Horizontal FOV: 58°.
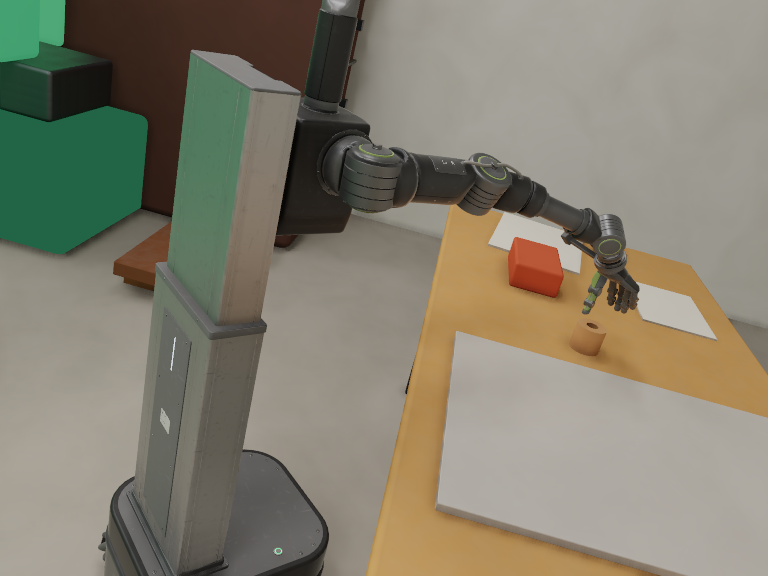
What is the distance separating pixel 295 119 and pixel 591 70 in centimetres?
314.6

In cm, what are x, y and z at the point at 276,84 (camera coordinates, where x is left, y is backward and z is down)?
(16.2, -104.0, -30.8)

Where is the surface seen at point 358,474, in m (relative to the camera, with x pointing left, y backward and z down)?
(0.080, -2.150, 0.583)

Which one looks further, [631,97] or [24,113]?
[631,97]

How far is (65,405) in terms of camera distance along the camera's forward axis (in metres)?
2.12

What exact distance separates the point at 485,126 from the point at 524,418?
3.00 metres

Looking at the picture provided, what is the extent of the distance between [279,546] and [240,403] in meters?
0.45

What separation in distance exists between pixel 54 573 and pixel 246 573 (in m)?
0.52

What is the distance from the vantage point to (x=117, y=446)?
6.614 ft

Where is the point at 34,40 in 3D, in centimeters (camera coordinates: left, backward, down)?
(147.7, -290.7, -104.6)

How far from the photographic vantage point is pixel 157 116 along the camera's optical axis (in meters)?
3.36

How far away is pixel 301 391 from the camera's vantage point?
97.52 inches

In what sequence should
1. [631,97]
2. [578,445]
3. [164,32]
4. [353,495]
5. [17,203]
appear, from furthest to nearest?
[631,97], [164,32], [17,203], [353,495], [578,445]

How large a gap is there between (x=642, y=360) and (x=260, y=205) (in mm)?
992

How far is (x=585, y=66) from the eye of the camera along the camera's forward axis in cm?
376.5

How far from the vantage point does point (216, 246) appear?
1119 millimetres

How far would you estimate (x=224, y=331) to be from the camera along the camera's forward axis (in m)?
1.14

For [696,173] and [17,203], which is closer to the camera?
[17,203]

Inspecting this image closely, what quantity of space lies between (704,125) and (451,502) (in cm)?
347.7

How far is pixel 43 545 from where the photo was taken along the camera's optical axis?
1660mm

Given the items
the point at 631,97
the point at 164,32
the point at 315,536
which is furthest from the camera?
the point at 631,97

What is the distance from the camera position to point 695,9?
3.58 m

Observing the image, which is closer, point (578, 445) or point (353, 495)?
point (578, 445)
